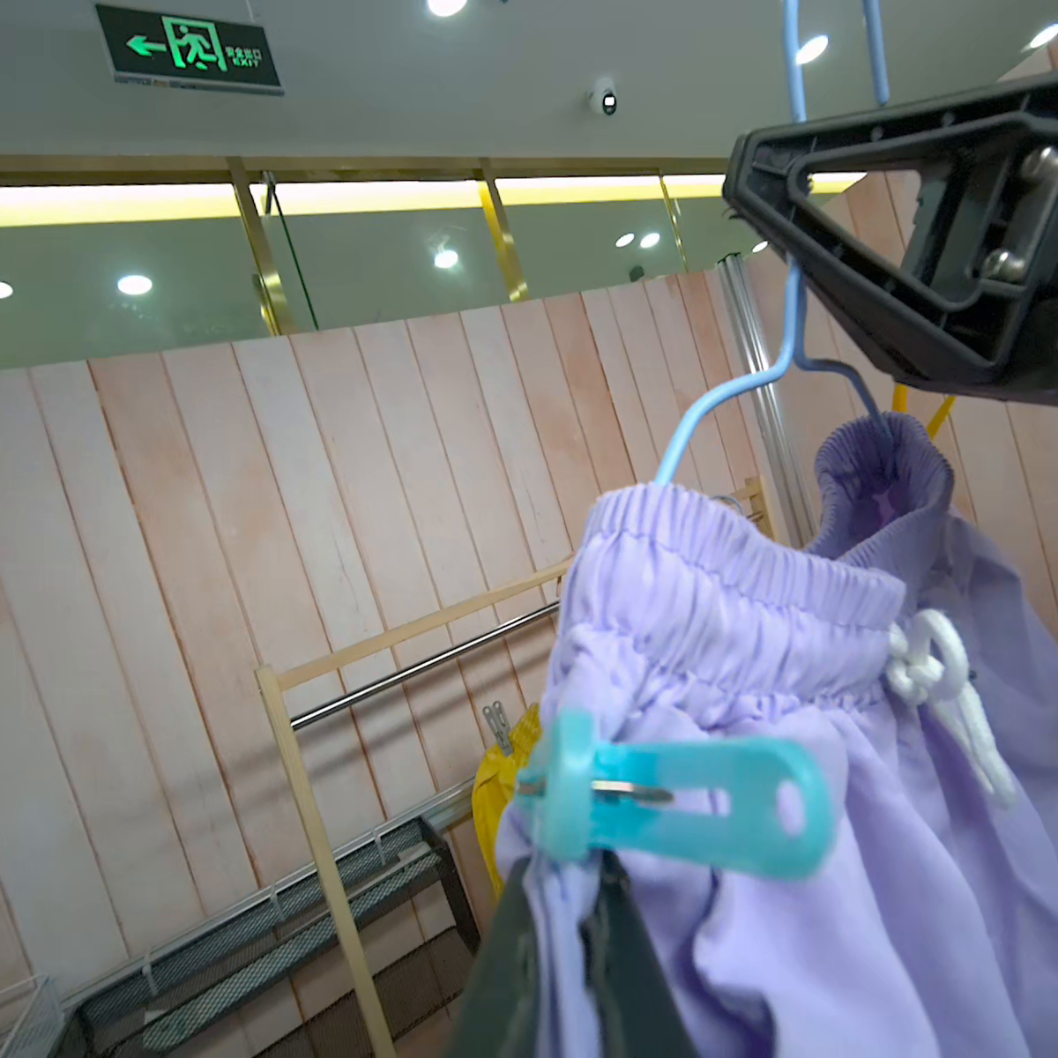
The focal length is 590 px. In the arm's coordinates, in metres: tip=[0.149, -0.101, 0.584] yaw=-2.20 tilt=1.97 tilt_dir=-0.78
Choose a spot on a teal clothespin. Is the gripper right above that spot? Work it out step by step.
Teal clothespin: pixel (594, 787)
Going straight down, the gripper lands at: (566, 876)
Offset right in the picture ≈ 0.010 m
Offset up in the picture ≈ -0.010 m (as if seen from straight overhead; perspective puts the point's pixel above the landing spot)
Picture right, in the arm's axes = (cos(yaw), sin(yaw)) = (cos(-2.20), sin(-2.20)) = (-0.589, -0.808)
Picture up, in the arm's axes = (-sin(yaw), cos(yaw)) = (0.808, -0.589)
Move = offset right × picture right + offset up × picture up = 0.010 × (-0.589, -0.808) + (-0.010) × (0.808, -0.589) = (-0.014, -0.002) m
Target = tip + move = (0.149, -0.101) + (-0.014, -0.002) = (0.135, -0.103) m
Length of the move = √((-0.014)² + (-0.002)²) = 0.014 m
Lined up (within 0.02 m)? 0.014 < 0.02, so yes
